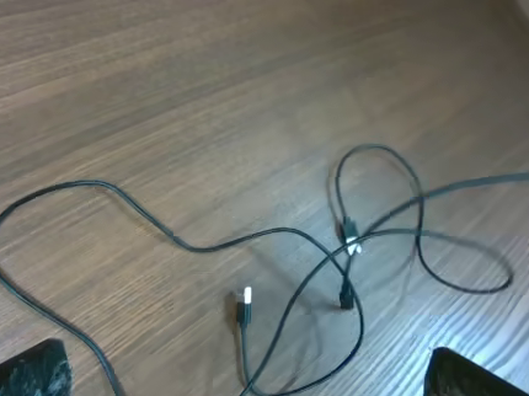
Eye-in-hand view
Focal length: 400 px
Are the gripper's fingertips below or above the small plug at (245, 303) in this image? Below
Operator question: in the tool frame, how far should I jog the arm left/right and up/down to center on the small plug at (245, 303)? 0.6 cm left, 13.3 cm down
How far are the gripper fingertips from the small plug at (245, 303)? Around 23.8 cm
